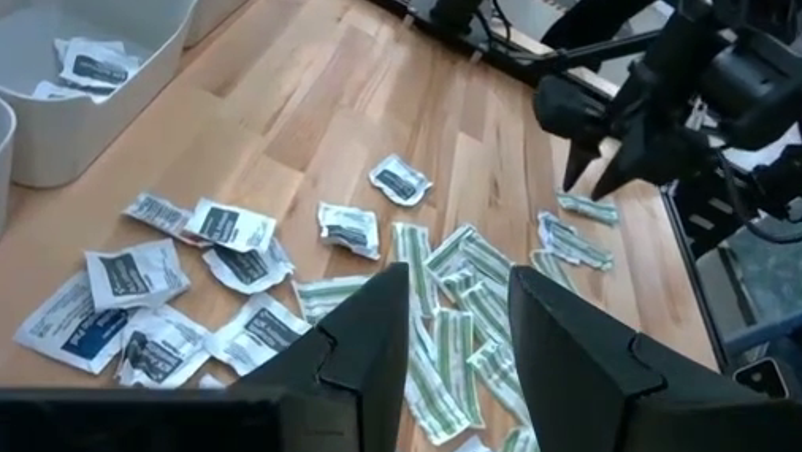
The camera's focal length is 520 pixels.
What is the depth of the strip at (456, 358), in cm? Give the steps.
Real span ~ 7.4 cm
Opposite edges: (451, 310), (462, 409)
Span in the image = sqrt((462 - 451)**2 + (409 - 310)**2) = 100 px
Depth = focal length * real span / span in the image = 520 * 7.4 / 100 = 38.5 cm
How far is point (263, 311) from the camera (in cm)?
33.1
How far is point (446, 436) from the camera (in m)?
0.329
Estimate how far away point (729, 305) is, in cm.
249.1
